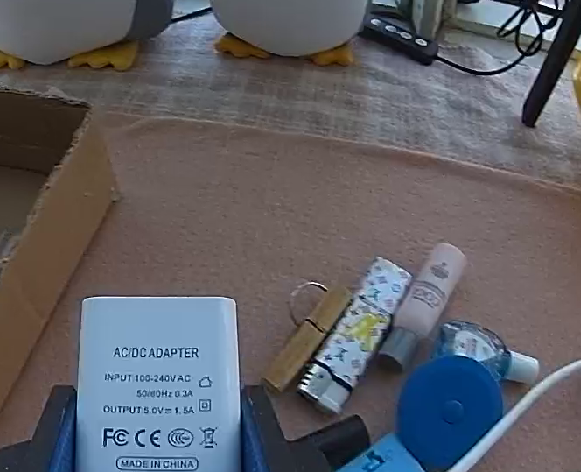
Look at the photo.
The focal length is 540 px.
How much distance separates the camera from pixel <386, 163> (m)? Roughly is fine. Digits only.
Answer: 0.33
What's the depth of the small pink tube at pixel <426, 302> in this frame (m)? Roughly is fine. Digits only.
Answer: 0.26
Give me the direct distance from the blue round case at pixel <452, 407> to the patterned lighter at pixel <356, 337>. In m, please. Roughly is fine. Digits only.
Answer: 0.06
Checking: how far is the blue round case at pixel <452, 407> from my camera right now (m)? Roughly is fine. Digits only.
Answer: 0.22
